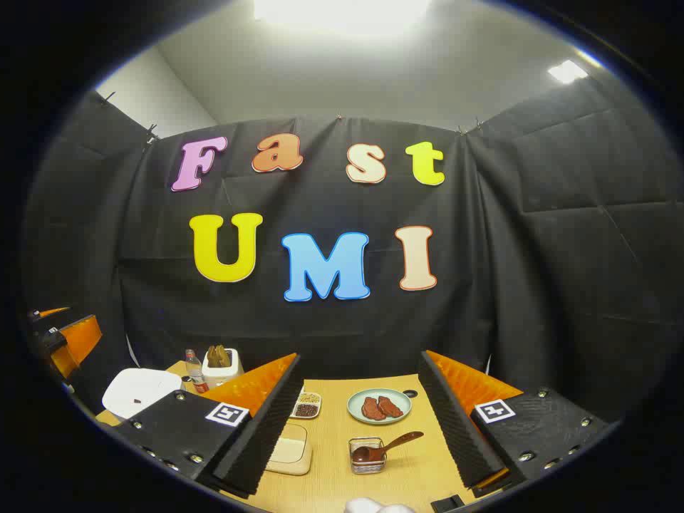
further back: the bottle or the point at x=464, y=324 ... the point at x=464, y=324
